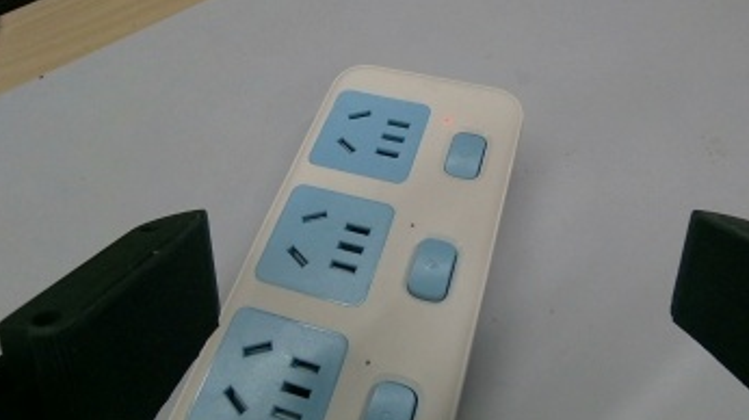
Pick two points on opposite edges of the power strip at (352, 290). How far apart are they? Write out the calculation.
Real size ≈ 6.7 cm
Opposite edges: (246, 266), (474, 318)
Size in pixels = sqrt((474 - 246)^2 + (318 - 266)^2) = 234 px
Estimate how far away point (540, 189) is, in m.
0.18
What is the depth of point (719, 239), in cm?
8.1
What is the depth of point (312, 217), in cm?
14.5
